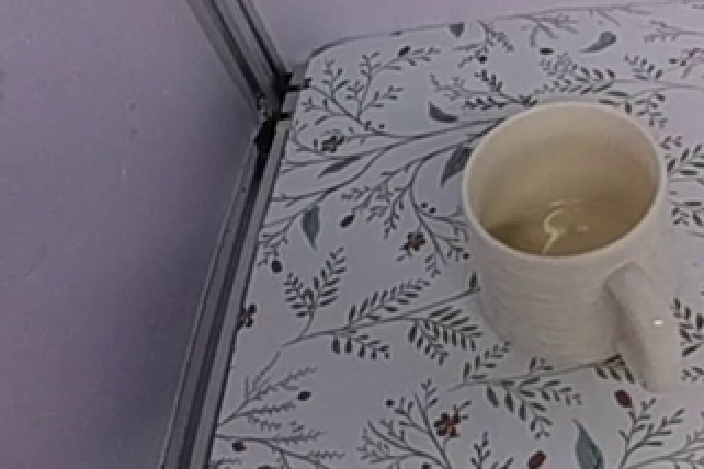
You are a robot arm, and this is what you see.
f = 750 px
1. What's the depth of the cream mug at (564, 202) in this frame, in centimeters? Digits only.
37.6
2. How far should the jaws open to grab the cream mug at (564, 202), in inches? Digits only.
3.3
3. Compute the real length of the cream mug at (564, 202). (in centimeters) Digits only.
12.2
